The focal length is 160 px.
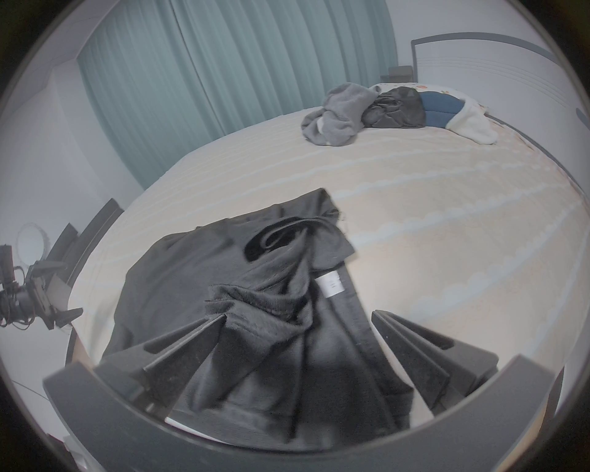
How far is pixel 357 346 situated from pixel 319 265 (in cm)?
6.6

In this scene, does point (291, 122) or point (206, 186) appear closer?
point (206, 186)

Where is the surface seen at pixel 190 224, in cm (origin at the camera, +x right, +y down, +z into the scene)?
(-18.1, -2.0, 24.7)

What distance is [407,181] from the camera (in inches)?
6.93

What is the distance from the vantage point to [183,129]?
3.996 feet

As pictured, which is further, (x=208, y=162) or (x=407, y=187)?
(x=208, y=162)

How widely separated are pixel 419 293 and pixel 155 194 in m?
0.852

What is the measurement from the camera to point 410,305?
92mm

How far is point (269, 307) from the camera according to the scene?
10.0 centimetres

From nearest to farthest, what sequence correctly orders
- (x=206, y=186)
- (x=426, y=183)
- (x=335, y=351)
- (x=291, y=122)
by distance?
(x=335, y=351) → (x=426, y=183) → (x=206, y=186) → (x=291, y=122)

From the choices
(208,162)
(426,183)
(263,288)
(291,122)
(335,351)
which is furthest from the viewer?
(291,122)

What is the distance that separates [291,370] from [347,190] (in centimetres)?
19.4

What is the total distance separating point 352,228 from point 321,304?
3.28 inches

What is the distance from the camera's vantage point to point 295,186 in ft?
0.754

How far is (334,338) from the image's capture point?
8.7cm

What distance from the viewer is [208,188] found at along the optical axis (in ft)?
1.106

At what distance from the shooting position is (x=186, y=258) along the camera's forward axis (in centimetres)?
16.3

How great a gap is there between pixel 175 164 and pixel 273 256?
1.407 meters

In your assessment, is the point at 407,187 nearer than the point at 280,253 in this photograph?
No

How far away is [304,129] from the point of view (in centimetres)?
35.3

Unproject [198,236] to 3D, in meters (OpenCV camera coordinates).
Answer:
(-0.113, 0.000, 0.171)

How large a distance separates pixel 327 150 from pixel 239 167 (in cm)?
21.6

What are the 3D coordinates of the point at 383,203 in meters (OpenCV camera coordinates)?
(0.100, -0.036, 0.162)
